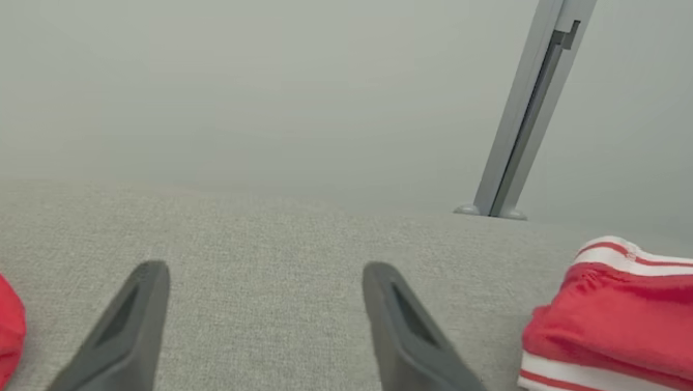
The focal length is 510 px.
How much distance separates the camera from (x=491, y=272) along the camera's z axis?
0.364m

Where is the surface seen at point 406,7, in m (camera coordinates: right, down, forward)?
(0.071, -0.227, 0.659)

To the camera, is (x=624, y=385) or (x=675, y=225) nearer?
(x=624, y=385)

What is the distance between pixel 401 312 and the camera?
89 millimetres

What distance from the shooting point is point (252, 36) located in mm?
662

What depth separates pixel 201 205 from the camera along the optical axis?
16.13 inches

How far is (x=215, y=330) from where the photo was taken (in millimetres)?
265

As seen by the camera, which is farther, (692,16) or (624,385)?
(692,16)

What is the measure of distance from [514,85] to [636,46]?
0.493ft

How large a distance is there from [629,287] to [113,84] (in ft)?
2.123

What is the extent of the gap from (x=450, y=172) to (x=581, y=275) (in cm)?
49.8

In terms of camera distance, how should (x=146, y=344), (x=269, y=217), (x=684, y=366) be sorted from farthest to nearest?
1. (x=269, y=217)
2. (x=684, y=366)
3. (x=146, y=344)

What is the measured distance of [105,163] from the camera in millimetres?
727

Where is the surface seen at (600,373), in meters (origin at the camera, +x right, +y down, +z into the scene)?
(0.113, 0.081, 0.237)

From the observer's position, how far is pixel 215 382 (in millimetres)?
234

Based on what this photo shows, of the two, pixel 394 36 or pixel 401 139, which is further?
pixel 401 139

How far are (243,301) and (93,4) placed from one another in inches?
20.74

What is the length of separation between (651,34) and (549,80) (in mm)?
125

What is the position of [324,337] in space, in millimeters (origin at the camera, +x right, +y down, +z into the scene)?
(-12, 78, 273)

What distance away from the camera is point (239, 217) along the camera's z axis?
0.398m

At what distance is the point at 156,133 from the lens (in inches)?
27.98

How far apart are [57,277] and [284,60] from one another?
0.458 metres

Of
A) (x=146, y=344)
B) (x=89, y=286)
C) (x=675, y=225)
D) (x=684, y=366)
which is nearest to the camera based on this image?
(x=146, y=344)
